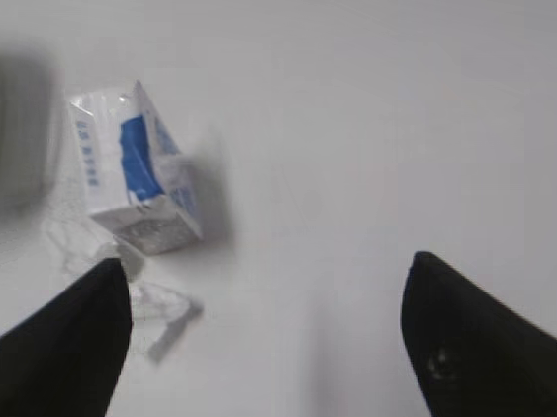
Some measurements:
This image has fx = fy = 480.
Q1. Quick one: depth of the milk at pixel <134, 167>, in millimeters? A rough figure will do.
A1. 220

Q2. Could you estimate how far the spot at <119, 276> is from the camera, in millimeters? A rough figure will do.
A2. 114

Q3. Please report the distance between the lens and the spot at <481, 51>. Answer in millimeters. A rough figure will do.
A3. 347

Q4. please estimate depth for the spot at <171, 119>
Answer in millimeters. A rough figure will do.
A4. 339

